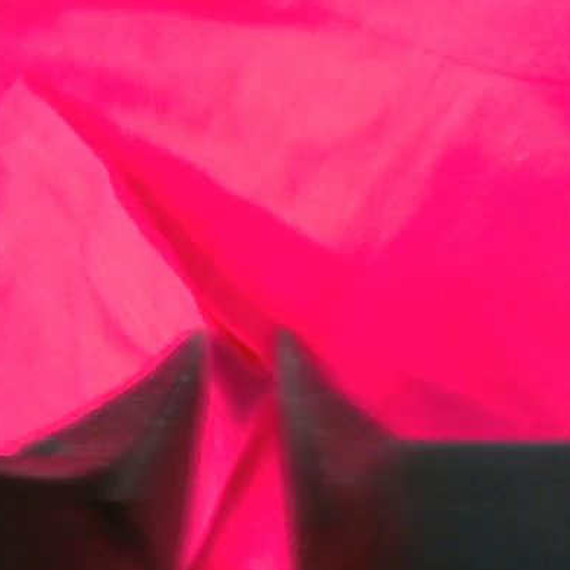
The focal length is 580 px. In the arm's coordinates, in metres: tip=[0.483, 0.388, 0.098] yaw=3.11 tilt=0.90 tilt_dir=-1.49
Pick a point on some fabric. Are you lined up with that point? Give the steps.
Fabric: at (392, 145)
Spot straight below the gripper: (275, 325)
Gap right in the image ≈ 0.044 m
Gap up in the image ≈ 0.068 m
Image right, in the arm's axes = (cos(yaw), sin(yaw)) = (cos(3.11), sin(3.11)) = (-1.000, 0.032)
Image up, in the arm's axes = (-sin(yaw), cos(yaw)) = (-0.032, -1.000)
Move = gap right * image right + gap up * image up = 0.044 * (-1.000, 0.032) + 0.068 * (-0.032, -1.000) = (-0.046, -0.067) m
Goal = tip + move = (0.483, 0.388) + (-0.046, -0.067) = (0.437, 0.321) m
Length of the move = sqrt((-0.046)^2 + (-0.067)^2) = 0.081 m
Lined up (within 0.02 m)? 0.081 >= 0.02, so no
